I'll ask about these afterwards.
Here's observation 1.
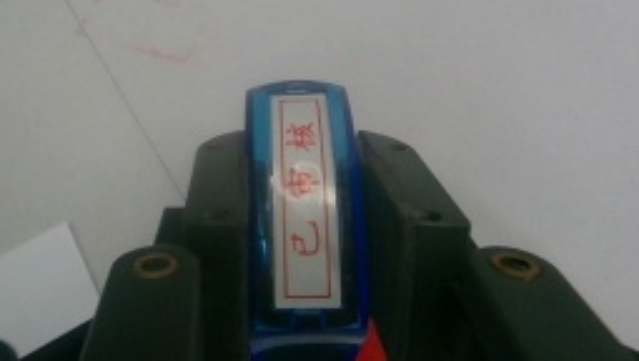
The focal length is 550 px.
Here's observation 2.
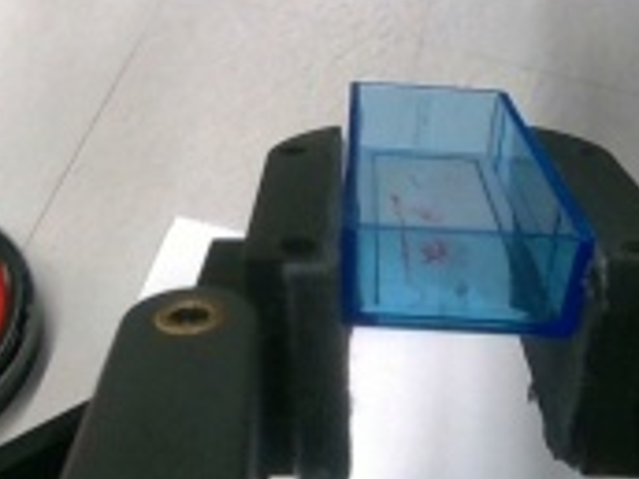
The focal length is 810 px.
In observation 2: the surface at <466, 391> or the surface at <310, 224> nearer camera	the surface at <310, 224>
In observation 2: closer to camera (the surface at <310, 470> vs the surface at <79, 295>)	the surface at <310, 470>
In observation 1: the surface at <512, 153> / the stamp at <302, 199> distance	0.105 meters
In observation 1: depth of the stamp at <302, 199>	0.088 meters
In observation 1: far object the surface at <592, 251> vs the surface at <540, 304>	the surface at <592, 251>
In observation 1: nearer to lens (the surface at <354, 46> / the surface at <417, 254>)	the surface at <417, 254>
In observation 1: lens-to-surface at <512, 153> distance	0.173 meters
